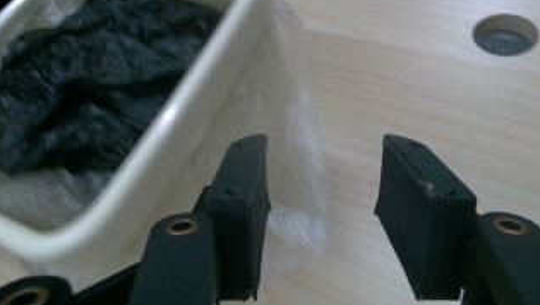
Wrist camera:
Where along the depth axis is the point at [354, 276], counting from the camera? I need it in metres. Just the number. 0.237
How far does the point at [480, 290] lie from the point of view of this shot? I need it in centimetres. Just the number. 6.7
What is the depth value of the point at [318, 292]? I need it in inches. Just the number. 9.4
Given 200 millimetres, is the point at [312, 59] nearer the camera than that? no
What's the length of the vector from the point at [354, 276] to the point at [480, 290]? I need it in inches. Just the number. 7.0
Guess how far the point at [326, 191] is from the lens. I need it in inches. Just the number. 10.6
